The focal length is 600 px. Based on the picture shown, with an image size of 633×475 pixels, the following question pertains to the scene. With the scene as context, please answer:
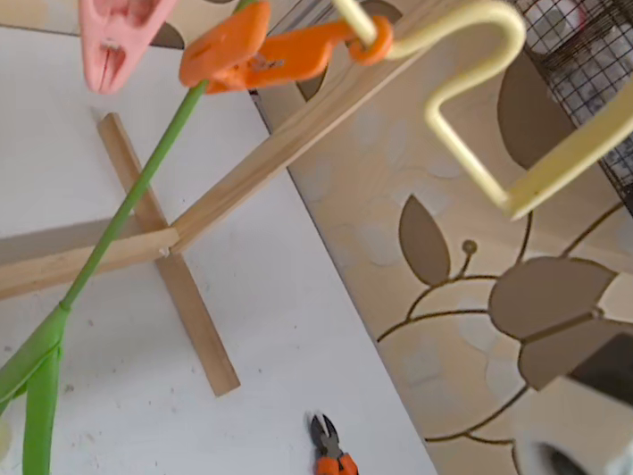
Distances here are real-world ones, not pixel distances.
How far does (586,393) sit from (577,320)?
1.956 feet

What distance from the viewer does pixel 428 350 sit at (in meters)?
0.831

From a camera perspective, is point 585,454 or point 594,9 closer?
point 585,454

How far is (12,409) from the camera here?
38.0 centimetres

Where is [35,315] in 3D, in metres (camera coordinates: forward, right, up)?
(0.424, -0.216, -0.056)

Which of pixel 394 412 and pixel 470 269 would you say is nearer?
pixel 394 412

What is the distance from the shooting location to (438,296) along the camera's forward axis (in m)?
0.817

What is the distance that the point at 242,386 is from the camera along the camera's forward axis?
0.561 m

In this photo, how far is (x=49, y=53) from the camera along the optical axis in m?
0.555

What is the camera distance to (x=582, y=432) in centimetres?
17.4

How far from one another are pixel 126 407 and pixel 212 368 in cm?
9.7

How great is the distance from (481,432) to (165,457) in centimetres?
46.9

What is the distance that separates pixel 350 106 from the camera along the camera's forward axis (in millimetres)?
425

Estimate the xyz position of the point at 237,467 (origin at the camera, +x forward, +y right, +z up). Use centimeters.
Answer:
(51.7, -7.2, -18.4)

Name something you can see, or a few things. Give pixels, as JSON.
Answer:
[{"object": "white tulip", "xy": [119, 219]}, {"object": "orange clothespin", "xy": [258, 59]}]

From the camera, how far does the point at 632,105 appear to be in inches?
7.32

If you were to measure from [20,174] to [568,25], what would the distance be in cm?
48.2

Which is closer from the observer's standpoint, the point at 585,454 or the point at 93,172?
the point at 585,454
